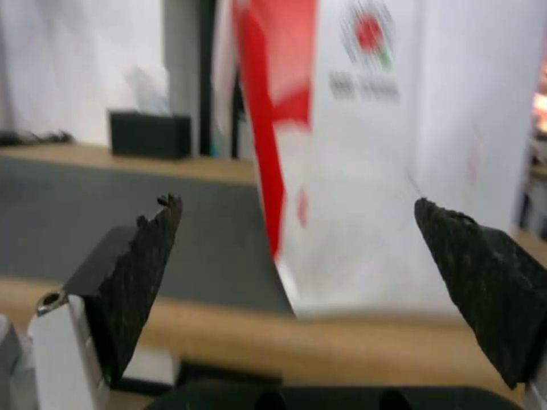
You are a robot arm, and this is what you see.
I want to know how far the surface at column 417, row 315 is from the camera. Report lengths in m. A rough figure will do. About 0.25 m from the camera.
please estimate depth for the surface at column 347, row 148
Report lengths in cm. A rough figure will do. It's 23 cm away.
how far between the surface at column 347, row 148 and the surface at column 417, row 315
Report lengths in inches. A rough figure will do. Around 5 in, point to point.
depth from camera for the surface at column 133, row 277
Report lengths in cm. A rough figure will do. Depth: 9 cm.
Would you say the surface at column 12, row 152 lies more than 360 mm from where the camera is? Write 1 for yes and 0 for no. 1
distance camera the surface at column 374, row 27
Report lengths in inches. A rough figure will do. I'd say 8 in.
